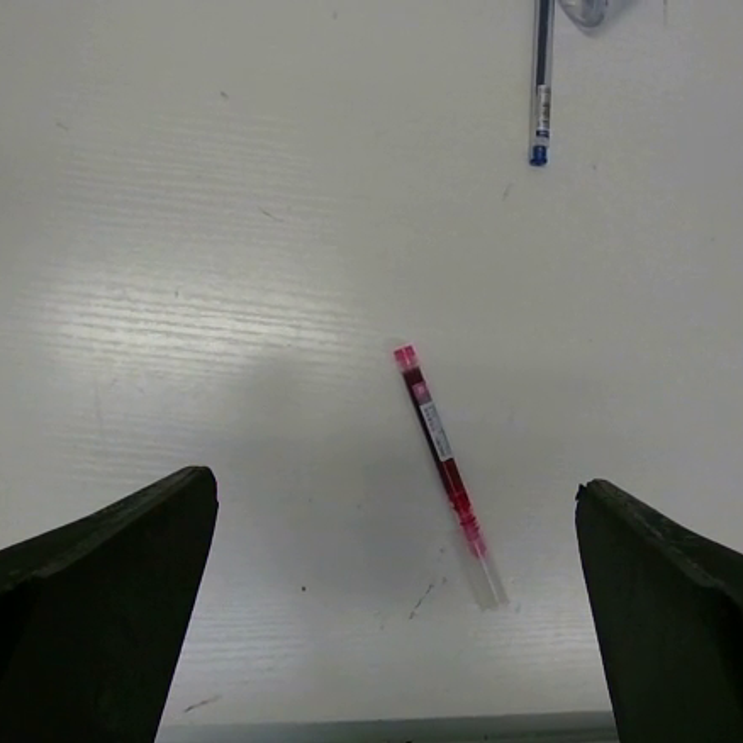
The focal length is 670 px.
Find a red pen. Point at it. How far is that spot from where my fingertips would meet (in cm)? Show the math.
Where the fingertips would meet: pixel (391, 488), depth ≈ 14.9 cm
Red pen: pixel (480, 572), depth ≈ 34.2 cm
Forward = object depth − fingertip depth = 34.2 − 14.9 = 19.3 cm
Right of the fingertips ≈ 3.8 cm
Down from the fingertips ≈ 6.5 cm
Total distance = √(forward² + right² + down²) = √(19.3² + 3.8² + 6.5²) = 20.7 cm
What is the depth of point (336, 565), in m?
0.33
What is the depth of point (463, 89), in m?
0.33
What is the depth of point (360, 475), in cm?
32.5
